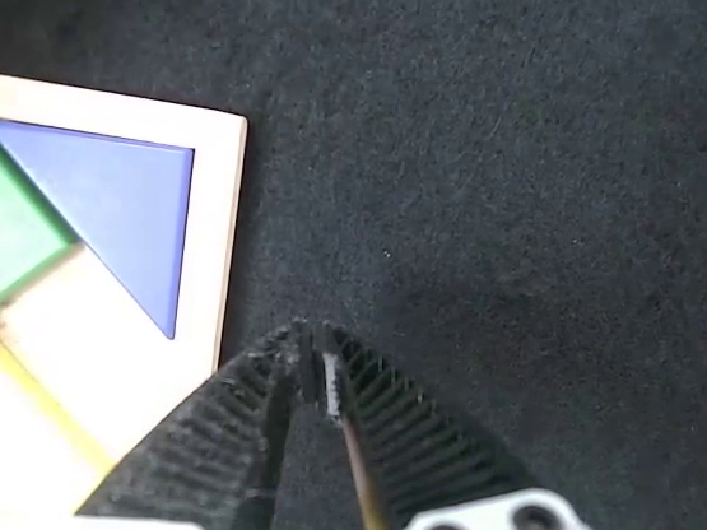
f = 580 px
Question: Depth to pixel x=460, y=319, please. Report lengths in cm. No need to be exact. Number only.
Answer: 16

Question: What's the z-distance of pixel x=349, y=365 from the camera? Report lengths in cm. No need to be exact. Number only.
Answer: 12

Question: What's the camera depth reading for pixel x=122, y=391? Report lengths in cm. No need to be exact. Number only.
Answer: 15

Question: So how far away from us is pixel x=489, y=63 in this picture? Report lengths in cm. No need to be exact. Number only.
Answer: 15

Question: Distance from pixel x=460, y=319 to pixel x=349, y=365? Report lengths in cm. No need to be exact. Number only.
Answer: 5

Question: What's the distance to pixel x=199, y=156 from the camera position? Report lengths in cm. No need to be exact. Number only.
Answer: 14

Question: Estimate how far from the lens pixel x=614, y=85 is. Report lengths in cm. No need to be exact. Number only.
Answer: 15

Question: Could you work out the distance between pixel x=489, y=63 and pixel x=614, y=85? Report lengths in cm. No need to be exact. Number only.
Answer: 3

